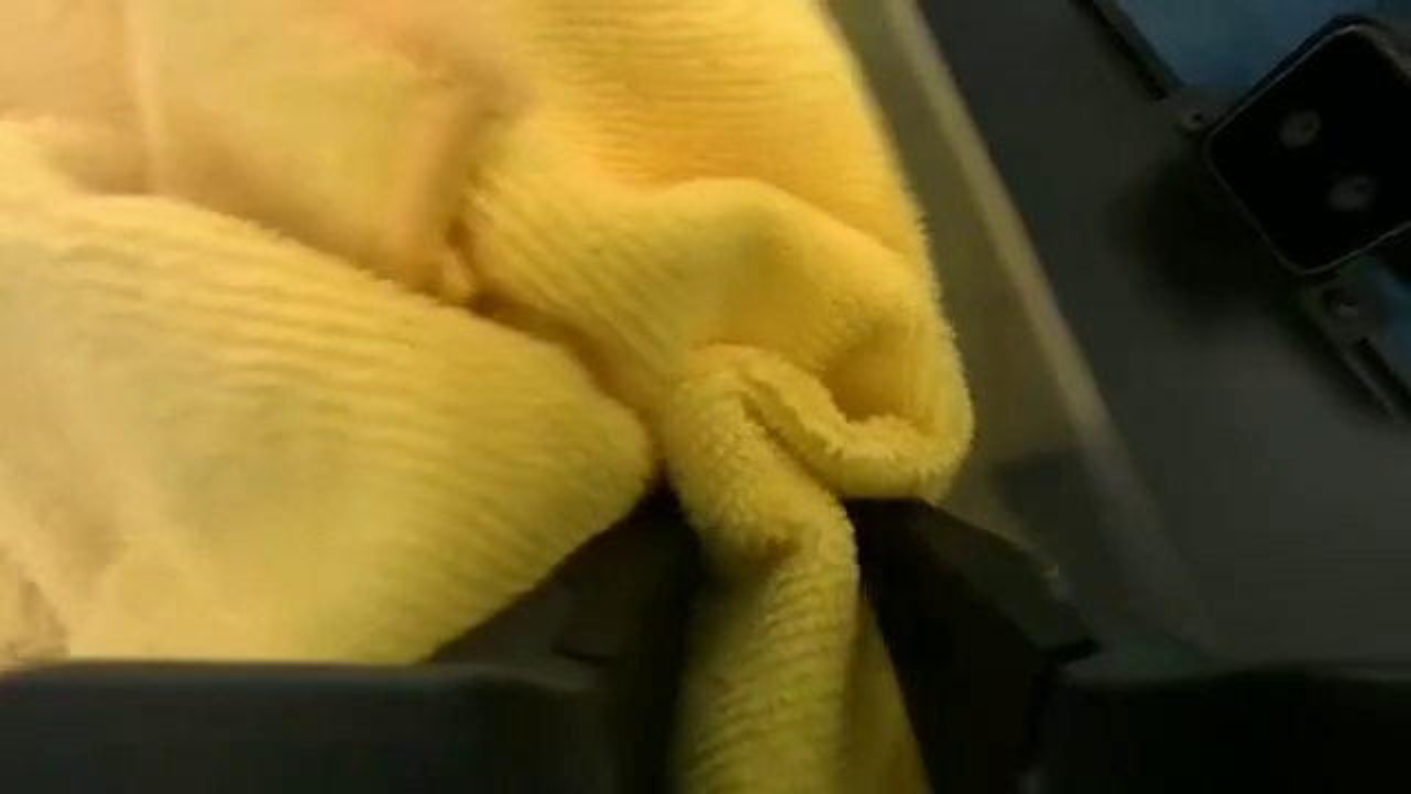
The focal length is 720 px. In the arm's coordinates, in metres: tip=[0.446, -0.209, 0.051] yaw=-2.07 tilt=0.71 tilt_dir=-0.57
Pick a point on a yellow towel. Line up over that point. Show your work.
Yellow towel: pixel (772, 486)
Spot straight below the gripper: (777, 529)
Offset right in the image ≈ -0.003 m
Offset up in the image ≈ 0.002 m
Image right, in the arm's axes = (cos(yaw), sin(yaw)) = (cos(-2.07), sin(-2.07)) = (-0.479, -0.878)
Image up, in the arm's axes = (-sin(yaw), cos(yaw)) = (0.878, -0.479)
Move = offset right × image right + offset up × image up = -0.003 × (-0.479, -0.878) + 0.002 × (0.878, -0.479) = (0.003, 0.002) m
New position = tip + move = (0.446, -0.209) + (0.003, 0.002) = (0.449, -0.207) m
Distance to move = √(0.003² + 0.002²) = 0.004 m
Lined up already (within 0.02 m)? 0.004 < 0.02, so yes
